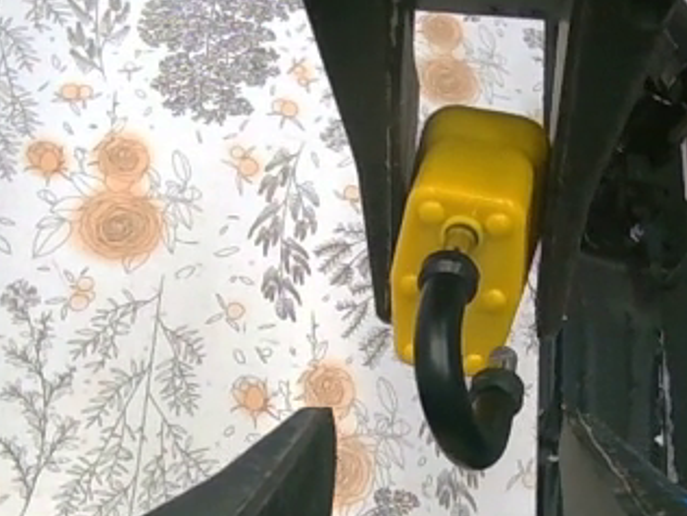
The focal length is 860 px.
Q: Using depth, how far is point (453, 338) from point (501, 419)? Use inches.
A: 0.6 inches
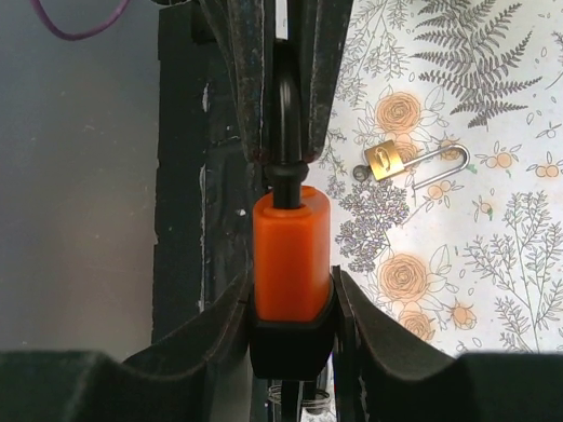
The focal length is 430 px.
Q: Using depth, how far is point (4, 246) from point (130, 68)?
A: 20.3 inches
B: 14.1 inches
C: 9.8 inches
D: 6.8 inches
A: C
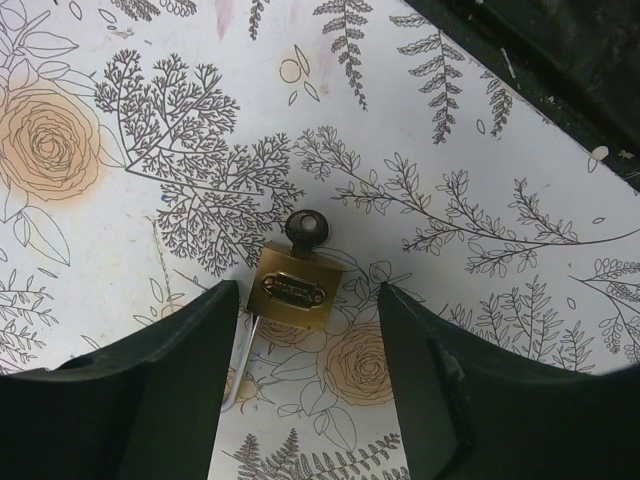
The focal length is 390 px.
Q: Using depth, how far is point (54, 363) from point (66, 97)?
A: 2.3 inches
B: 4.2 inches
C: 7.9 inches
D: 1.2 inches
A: B
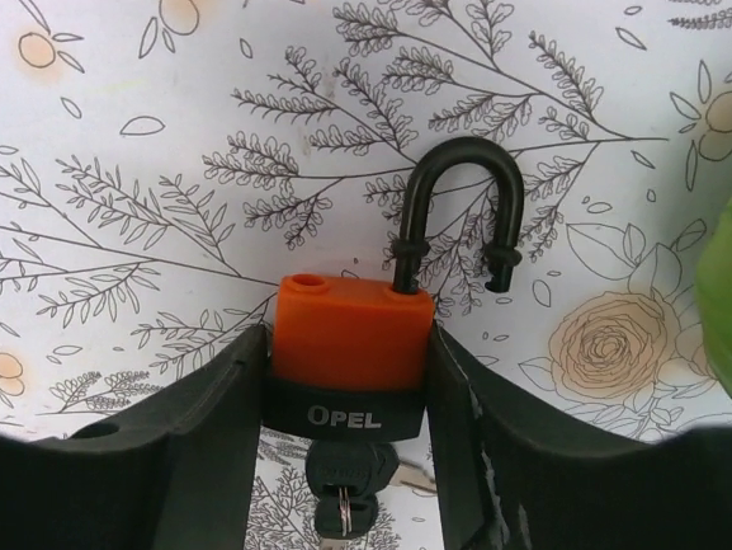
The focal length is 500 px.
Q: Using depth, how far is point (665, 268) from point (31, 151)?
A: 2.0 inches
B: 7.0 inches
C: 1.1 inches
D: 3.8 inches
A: B
